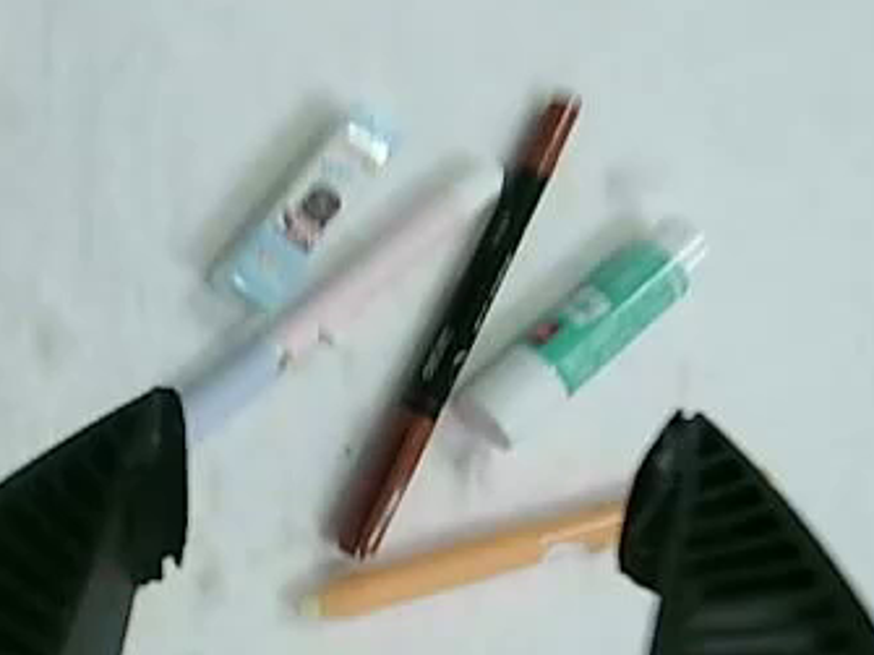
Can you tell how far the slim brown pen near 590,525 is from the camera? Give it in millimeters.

319 millimeters

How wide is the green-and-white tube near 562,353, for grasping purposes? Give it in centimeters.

2.0 centimeters

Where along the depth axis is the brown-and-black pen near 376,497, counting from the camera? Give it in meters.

0.309 meters

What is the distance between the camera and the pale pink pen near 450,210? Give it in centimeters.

31.6 centimeters

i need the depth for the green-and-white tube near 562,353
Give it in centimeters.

31.8 centimeters

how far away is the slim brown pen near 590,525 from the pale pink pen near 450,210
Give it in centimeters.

9.4 centimeters

